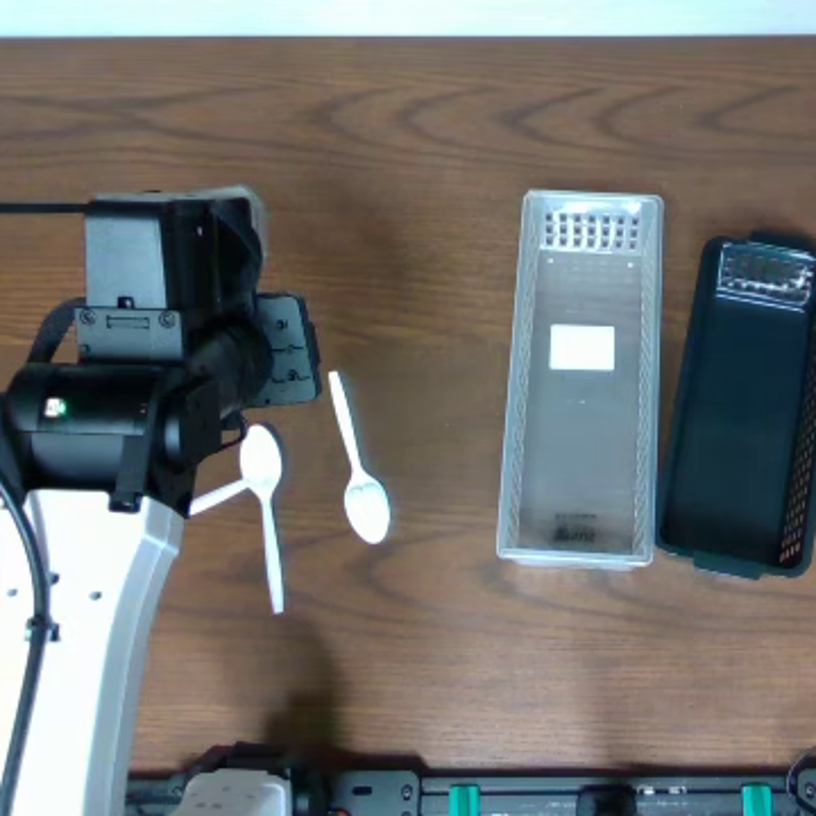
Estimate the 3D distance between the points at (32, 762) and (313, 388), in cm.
27.3
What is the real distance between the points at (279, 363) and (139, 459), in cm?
19.0
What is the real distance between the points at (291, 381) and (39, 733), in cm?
26.5
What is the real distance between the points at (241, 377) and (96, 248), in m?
0.110
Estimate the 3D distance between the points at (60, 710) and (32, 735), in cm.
1.3
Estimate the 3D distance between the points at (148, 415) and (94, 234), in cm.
10.0
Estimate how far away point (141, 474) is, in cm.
43.1
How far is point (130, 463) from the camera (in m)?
0.432
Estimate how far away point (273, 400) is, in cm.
62.2
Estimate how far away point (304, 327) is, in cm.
61.0
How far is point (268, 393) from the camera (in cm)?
62.1
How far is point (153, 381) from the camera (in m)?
0.447
